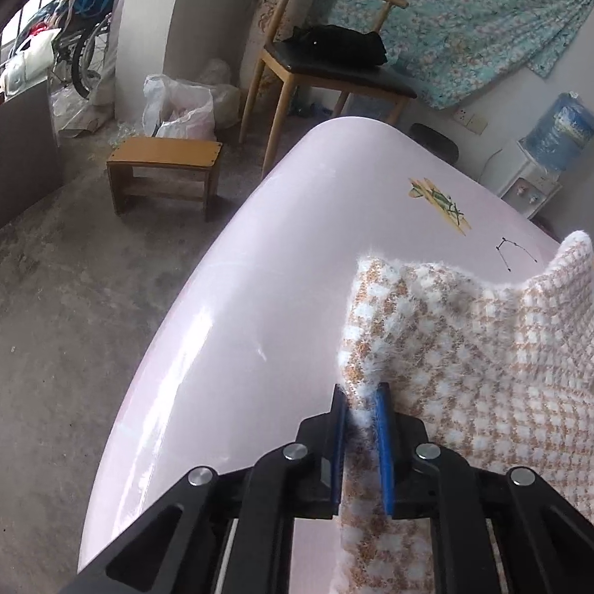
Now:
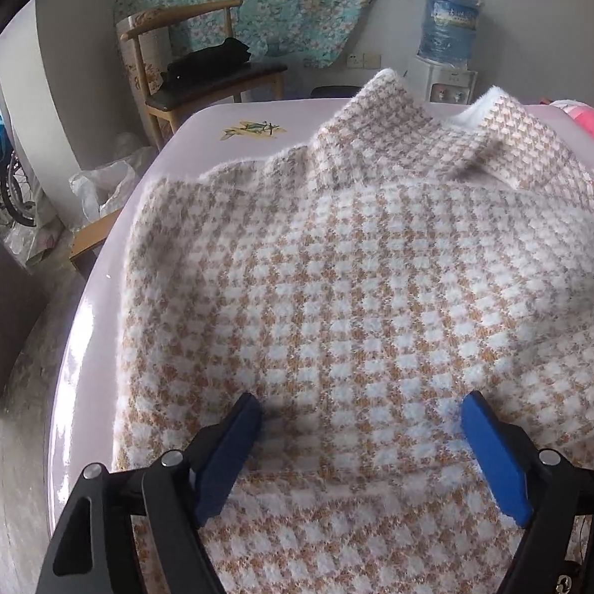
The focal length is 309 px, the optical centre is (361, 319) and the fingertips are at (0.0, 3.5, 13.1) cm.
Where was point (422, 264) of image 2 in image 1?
[581, 477]
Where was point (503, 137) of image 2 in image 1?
out of view
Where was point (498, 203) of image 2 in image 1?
out of view
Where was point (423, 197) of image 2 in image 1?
out of view
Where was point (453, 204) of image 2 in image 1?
out of view
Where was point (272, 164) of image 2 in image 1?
[494, 304]
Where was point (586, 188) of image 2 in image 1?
out of view
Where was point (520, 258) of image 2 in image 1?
out of view
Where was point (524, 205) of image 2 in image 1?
out of view
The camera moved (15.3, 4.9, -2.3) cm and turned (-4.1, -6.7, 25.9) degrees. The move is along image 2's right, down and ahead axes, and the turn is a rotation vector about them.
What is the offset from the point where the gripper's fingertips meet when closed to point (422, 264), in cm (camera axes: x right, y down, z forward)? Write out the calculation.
Match in image 1: (581, 477)
Lens distortion: too large to triangulate
Estimated depth ≈ 15.5 cm
Right of the camera = (x - centre x) × depth / focal length = (422 - 361) × 15.5 / 309 = 3.1 cm
Down from the camera = (y - centre y) × depth / focal length = (264 - 319) × 15.5 / 309 = -2.8 cm
From the fingertips = (right, down, depth) - fingertips = (3.1, -2.8, 15.5) - (0.0, 3.5, 13.1) = (3.1, -6.3, 2.4) cm
Between the fingers? no
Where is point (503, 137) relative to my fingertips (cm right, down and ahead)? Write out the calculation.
Match in image 1: out of view, so can't triangulate
Estimated depth ≈ 23.2 cm
Right of the camera ≈ 13.4 cm
Down from the camera ≈ -17.1 cm
From the fingertips = (right, down, depth) - fingertips = (13.4, -17.1, 23.2) - (0.0, 3.5, 13.1) = (13.4, -20.6, 10.1) cm
Between the fingers? no
